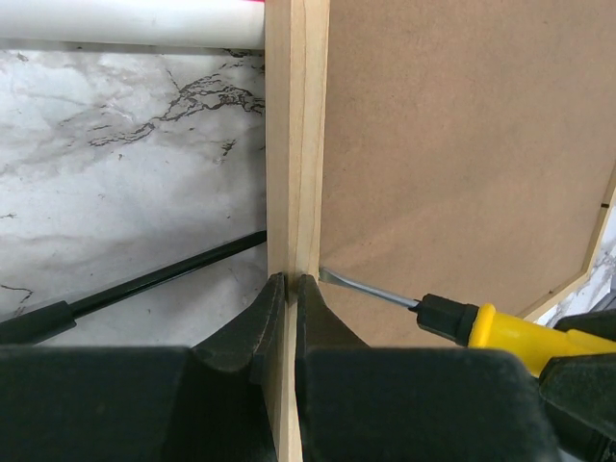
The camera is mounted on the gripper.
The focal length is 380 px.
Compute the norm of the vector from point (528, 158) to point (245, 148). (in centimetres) Somewhere around 21.2 cm.
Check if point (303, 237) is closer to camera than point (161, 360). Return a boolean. false
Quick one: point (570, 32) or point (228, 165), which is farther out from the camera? The more distant is point (570, 32).
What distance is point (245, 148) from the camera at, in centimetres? Close to 15.5 cm.
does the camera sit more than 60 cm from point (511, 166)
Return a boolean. false
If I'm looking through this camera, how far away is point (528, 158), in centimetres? It's roughly 26.4 cm from the lens.
